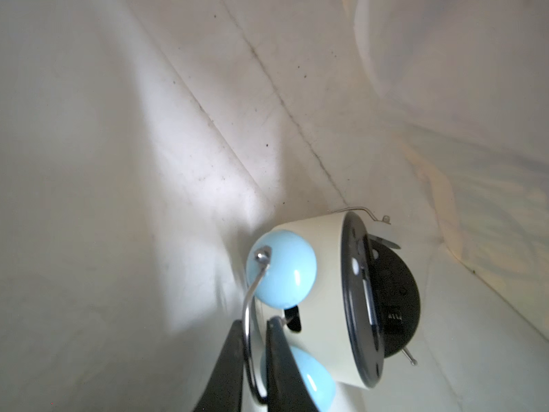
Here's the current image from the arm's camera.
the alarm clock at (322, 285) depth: 11.5 cm
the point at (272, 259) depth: 10.9 cm
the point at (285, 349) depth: 7.7 cm
